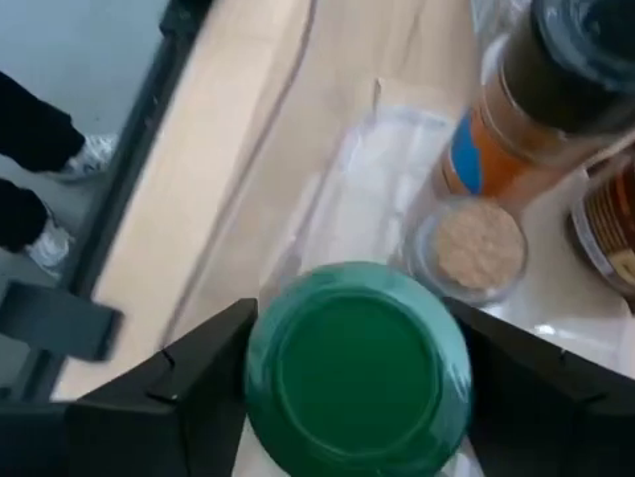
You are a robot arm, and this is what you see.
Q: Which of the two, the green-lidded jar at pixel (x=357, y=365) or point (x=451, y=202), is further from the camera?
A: point (x=451, y=202)
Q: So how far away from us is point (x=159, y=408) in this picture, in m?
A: 0.053m
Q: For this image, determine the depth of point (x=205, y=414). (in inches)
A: 2.6in
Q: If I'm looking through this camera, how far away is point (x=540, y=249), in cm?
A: 19.9cm
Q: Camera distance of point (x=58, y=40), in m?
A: 1.191m
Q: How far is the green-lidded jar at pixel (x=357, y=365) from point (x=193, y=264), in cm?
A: 14.6cm
